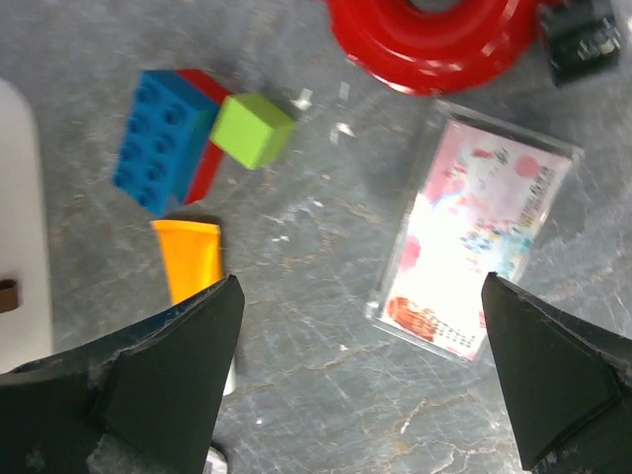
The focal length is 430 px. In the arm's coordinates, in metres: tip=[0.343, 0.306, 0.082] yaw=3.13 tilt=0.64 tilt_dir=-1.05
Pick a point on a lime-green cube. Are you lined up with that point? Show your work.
Lime-green cube: at (253, 127)
Spot straight below the gripper: (405, 235)
Error right in the image ≈ -0.070 m
Error up in the image ≈ 0.047 m
Image right, in the arm's axes = (cos(yaw), sin(yaw)) = (cos(3.13), sin(3.13)) = (-1.000, 0.012)
Image up, in the arm's axes = (-sin(yaw), cos(yaw)) = (-0.012, -1.000)
Move = error right · image right + error up · image up = -0.070 · (-1.000, 0.012) + 0.047 · (-0.012, -1.000) = (0.069, -0.048) m
New position = tip + move = (0.343, 0.306) + (0.069, -0.048) = (0.412, 0.258) m
Distance to move = √(0.069² + (-0.048)²) = 0.084 m
Lined up (within 0.02 m)? 0.084 ≥ 0.02, so no
